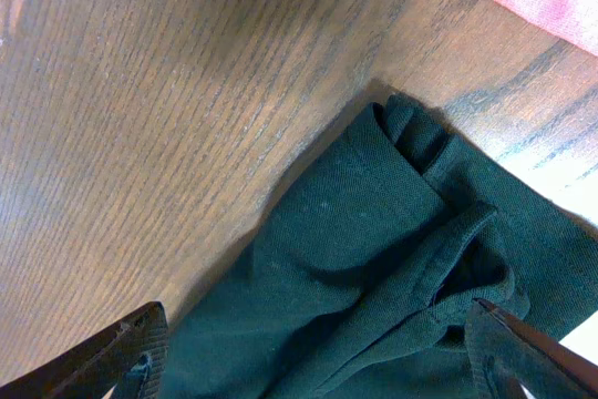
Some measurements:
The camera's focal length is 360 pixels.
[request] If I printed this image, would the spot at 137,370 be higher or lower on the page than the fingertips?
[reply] lower
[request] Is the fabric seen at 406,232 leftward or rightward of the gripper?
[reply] right
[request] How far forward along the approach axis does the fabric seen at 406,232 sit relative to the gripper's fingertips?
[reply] around 6.5 cm
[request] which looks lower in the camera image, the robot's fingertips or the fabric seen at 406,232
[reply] the robot's fingertips
